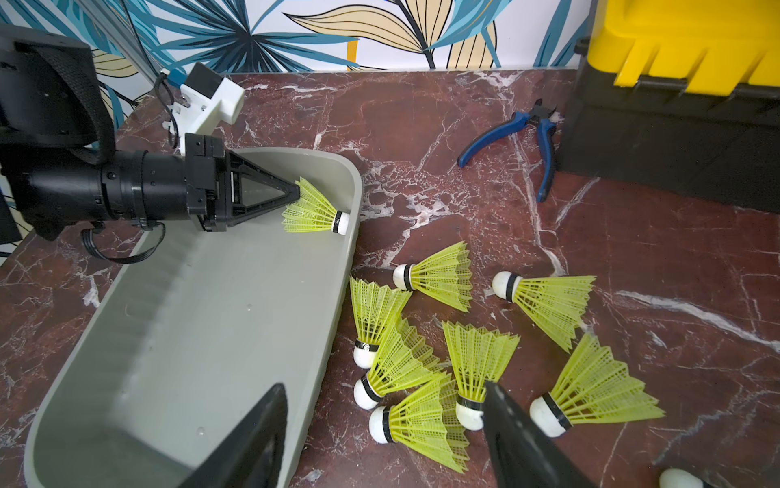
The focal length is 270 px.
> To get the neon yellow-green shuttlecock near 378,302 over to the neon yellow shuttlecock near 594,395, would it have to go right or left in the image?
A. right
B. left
A
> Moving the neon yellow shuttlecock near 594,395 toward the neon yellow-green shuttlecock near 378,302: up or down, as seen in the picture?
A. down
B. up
B
